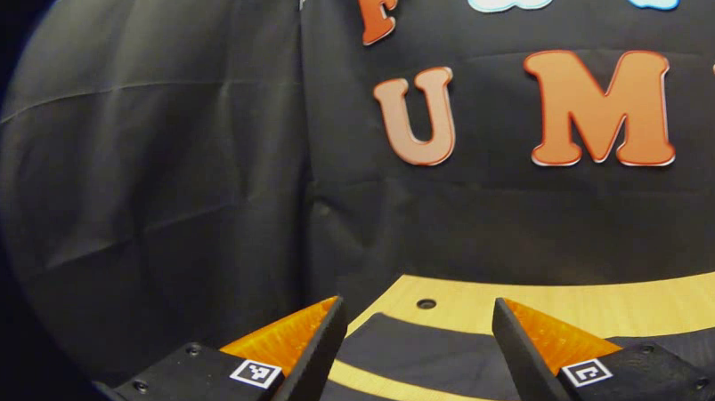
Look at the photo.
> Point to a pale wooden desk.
<606, 303>
